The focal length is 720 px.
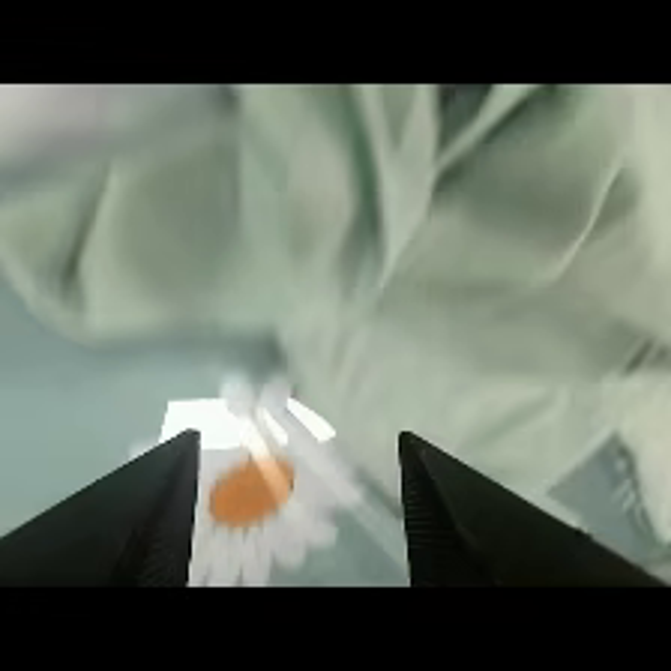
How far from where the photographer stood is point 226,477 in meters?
0.276

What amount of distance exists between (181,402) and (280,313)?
1.83 inches

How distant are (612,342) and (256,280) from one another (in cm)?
21.5

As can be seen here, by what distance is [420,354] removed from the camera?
0.987 ft

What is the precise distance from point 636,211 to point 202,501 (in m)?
0.233

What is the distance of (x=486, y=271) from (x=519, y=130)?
57 millimetres

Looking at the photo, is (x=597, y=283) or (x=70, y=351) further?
(x=597, y=283)

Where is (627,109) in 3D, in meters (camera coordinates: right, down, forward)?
(0.130, -0.098, 0.296)

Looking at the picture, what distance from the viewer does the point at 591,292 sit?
0.341 metres

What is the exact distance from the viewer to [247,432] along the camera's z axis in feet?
0.889

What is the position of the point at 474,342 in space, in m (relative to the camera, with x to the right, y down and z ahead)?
(0.071, -0.002, 0.315)

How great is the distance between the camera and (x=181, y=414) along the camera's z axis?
252 millimetres

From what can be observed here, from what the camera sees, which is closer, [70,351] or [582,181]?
[70,351]

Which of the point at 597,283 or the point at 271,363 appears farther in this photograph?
the point at 597,283

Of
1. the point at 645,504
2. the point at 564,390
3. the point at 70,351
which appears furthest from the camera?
the point at 645,504

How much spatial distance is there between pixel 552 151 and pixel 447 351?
9.1cm

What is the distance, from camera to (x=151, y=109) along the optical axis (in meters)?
0.202

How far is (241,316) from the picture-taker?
247 mm

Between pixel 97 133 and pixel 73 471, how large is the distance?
11.1cm

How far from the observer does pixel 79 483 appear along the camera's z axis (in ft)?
0.797

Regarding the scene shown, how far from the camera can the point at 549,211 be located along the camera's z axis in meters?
0.301

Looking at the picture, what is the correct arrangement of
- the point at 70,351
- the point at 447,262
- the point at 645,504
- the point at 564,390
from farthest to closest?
1. the point at 645,504
2. the point at 564,390
3. the point at 447,262
4. the point at 70,351

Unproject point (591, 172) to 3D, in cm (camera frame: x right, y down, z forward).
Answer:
(11.7, -7.4, 30.3)
